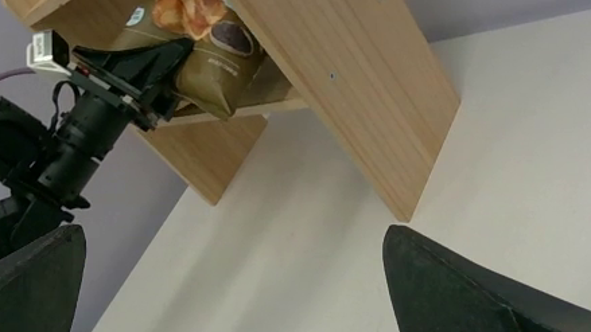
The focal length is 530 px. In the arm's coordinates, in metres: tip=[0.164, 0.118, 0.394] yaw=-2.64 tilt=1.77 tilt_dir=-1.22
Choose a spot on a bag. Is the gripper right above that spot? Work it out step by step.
Bag: pixel (186, 6)
Going straight down, the gripper lands: below the image
Error right in the image ≈ -0.081 m
Error up in the image ≈ 0.413 m
Image right, in the arm's axes = (cos(yaw), sin(yaw)) = (cos(-2.64), sin(-2.64)) = (-0.877, -0.481)
Image up, in the arm's axes = (-sin(yaw), cos(yaw)) = (0.481, -0.877)
Move = error right · image right + error up · image up = -0.081 · (-0.877, -0.481) + 0.413 · (0.481, -0.877) = (0.270, -0.323) m
Goal = tip + move = (0.164, 0.118) + (0.270, -0.323) = (0.434, -0.205) m
Length of the move = √(0.270² + (-0.323)²) = 0.421 m
Lined up (within 0.02 m)? 0.421 ≥ 0.02, so no
